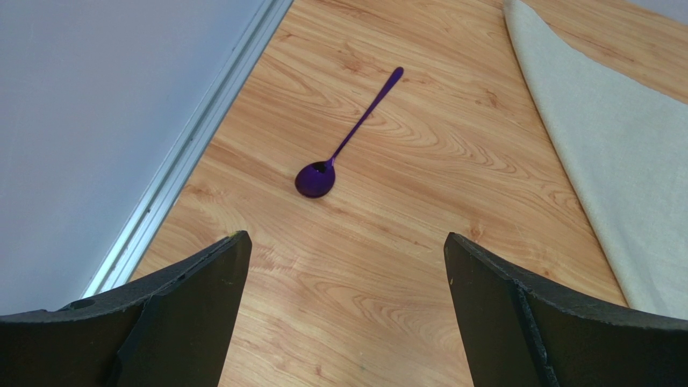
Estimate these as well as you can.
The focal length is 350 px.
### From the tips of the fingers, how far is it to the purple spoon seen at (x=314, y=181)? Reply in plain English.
Straight-line range from the fingertips to the purple spoon seen at (x=314, y=181): 23.1 centimeters.

